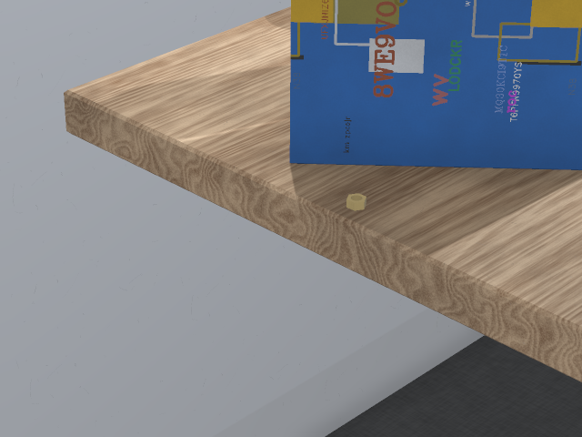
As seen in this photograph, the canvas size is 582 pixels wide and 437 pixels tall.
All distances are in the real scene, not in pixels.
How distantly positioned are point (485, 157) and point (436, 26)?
0.273ft

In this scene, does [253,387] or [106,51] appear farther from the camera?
[253,387]

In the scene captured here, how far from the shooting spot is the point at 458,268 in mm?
782

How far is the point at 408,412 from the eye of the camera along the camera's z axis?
6.008 feet

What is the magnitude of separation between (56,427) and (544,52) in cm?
76.2

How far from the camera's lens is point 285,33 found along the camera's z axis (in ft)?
3.439

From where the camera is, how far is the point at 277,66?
100.0 cm

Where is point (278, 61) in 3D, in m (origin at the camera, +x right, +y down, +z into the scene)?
(-0.008, -0.100, 1.007)

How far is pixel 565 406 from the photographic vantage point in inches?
72.61

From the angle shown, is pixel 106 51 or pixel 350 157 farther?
pixel 106 51

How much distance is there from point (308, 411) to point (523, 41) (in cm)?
96.5

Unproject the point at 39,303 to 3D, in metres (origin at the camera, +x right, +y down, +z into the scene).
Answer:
(-0.221, 0.075, 1.384)

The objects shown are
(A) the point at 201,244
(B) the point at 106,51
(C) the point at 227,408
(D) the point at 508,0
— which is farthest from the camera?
(C) the point at 227,408

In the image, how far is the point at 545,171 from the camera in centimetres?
87.5

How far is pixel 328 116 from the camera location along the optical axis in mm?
865

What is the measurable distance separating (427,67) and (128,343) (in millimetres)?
708

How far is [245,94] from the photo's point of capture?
96.2cm
